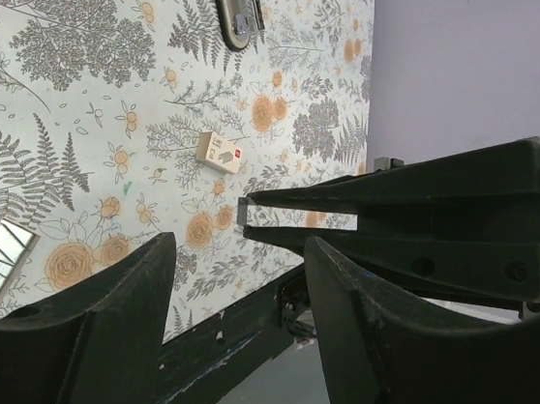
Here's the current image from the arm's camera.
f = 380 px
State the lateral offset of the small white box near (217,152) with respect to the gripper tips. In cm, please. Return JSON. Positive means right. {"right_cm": -2.7}
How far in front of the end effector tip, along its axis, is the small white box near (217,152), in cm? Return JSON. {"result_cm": 21.1}
